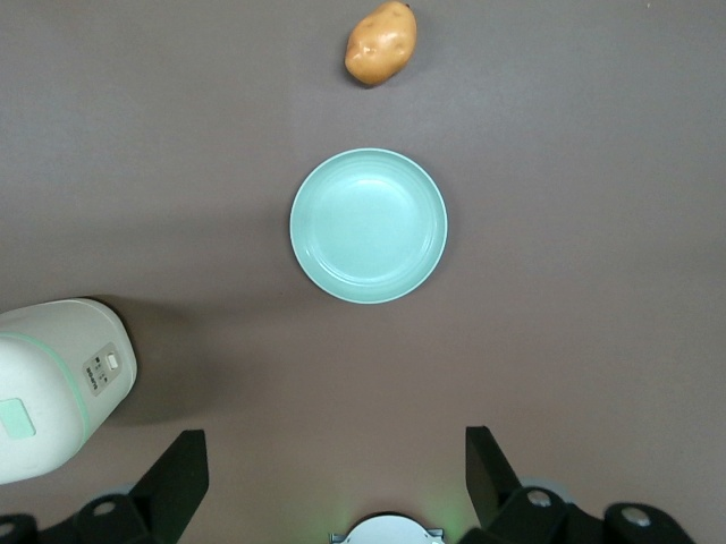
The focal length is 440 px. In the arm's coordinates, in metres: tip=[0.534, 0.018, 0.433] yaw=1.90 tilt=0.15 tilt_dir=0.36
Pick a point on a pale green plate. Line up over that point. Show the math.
Pale green plate: pixel (369, 210)
Where the gripper would land: (359, 223)
Gap right in the image ~ 0.013 m
Gap up in the image ~ 0.018 m
Image right, in the arm's axes = (cos(yaw), sin(yaw)) = (cos(1.90), sin(1.90)) = (-0.323, 0.946)
Image up, in the arm's axes = (-sin(yaw), cos(yaw)) = (-0.946, -0.323)
Move = gap right * image right + gap up * image up = 0.013 * (-0.323, 0.946) + 0.018 * (-0.946, -0.323) = (-0.021, 0.006) m
New position = tip + move = (0.534, 0.018) + (-0.021, 0.006) = (0.513, 0.024) m
Length of the move = sqrt((-0.021)**2 + 0.006**2) = 0.022 m
Lined up before the move (within 0.02 m)? 0.022 >= 0.02, so no
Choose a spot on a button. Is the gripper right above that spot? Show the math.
Button: pixel (14, 414)
Where the gripper would land: (359, 223)
Gap right in the image ~ -0.346 m
Gap up in the image ~ -0.151 m
Image right, in the arm's axes = (cos(yaw), sin(yaw)) = (cos(1.90), sin(1.90)) = (-0.323, 0.946)
Image up, in the arm's axes = (-sin(yaw), cos(yaw)) = (-0.946, -0.323)
Move = gap right * image right + gap up * image up = -0.346 * (-0.323, 0.946) + (-0.151) * (-0.946, -0.323) = (0.255, -0.279) m
New position = tip + move = (0.534, 0.018) + (0.255, -0.279) = (0.789, -0.261) m
Length of the move = sqrt(0.255**2 + (-0.279)**2) = 0.378 m
Lined up (within 0.02 m)? 0.378 >= 0.02, so no
